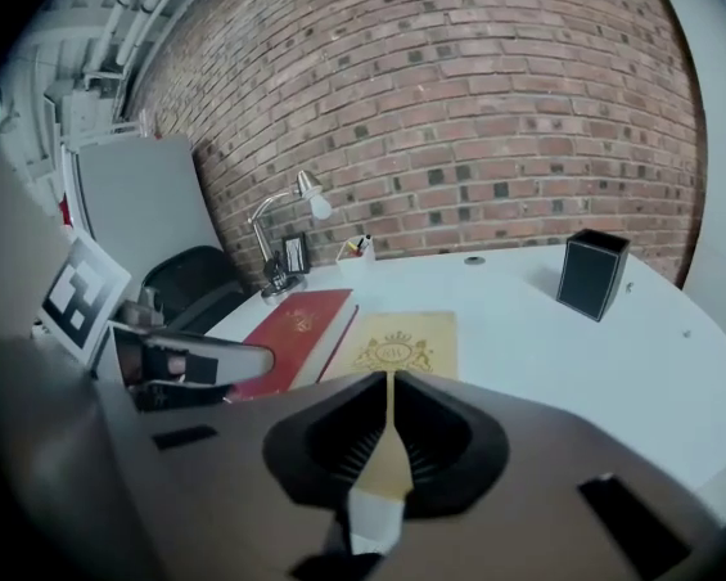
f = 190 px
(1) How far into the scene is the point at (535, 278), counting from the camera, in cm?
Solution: 31.3 cm.
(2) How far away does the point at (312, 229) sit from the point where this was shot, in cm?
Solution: Approximately 67.5 cm.
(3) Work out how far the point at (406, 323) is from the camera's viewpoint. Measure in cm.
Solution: The depth is 26.3 cm.
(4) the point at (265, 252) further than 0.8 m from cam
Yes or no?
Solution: No
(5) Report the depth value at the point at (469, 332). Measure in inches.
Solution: That's 10.6 in.
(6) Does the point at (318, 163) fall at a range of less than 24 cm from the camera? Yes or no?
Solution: No
